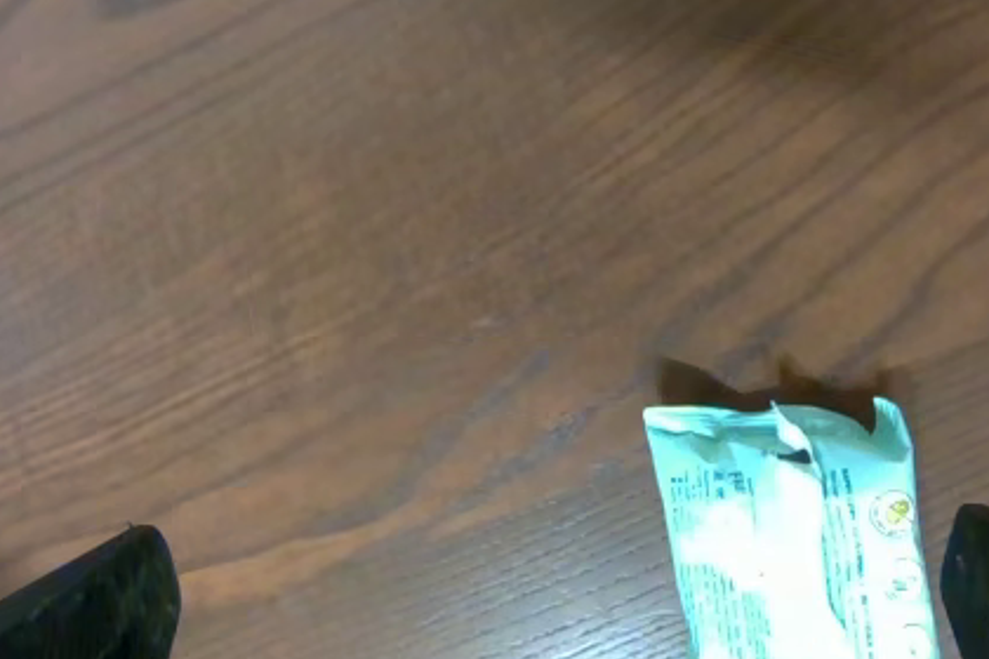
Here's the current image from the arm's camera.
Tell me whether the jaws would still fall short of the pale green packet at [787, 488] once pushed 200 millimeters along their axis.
No
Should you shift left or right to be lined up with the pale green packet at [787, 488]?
Right
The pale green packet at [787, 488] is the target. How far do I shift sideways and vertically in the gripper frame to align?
70 millimeters to the right; 67 millimeters down
